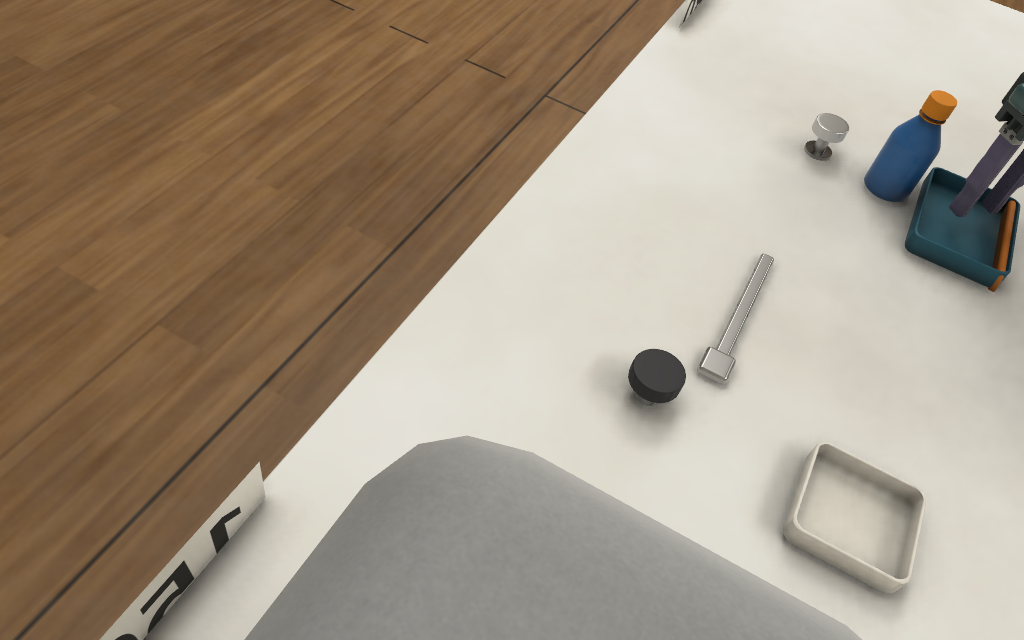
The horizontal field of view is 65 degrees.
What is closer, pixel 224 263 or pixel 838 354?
pixel 838 354

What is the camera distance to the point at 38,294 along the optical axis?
1597mm

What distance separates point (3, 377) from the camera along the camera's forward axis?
1.47 meters

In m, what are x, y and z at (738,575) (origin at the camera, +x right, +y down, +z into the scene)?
(0.075, 0.084, 0.268)

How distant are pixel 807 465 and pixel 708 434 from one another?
0.259 ft

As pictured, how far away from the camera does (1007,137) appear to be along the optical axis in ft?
2.58

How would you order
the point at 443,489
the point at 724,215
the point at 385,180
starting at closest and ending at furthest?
the point at 443,489 → the point at 724,215 → the point at 385,180

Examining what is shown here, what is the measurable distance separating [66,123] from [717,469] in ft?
6.10

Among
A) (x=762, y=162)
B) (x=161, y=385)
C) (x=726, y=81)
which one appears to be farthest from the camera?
(x=161, y=385)

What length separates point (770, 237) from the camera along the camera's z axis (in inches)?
32.77

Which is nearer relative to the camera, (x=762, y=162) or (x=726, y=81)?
(x=762, y=162)

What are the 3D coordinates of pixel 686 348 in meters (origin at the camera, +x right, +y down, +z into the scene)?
(0.155, 0.025, 0.719)

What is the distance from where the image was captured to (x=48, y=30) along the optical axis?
2.14 metres

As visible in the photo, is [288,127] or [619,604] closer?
[619,604]

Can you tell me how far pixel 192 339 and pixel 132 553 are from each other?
0.44 meters

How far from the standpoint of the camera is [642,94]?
37.96 inches

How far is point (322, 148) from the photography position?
78.72 inches

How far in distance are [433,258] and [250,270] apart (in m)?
0.39

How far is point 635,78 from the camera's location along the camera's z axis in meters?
0.98

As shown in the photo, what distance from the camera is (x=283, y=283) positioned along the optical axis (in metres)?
1.71

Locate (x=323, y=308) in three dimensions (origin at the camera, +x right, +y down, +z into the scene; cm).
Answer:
(-39.1, -2.4, 168.1)

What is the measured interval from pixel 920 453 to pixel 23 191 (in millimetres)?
1818

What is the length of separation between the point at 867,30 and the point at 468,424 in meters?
0.90
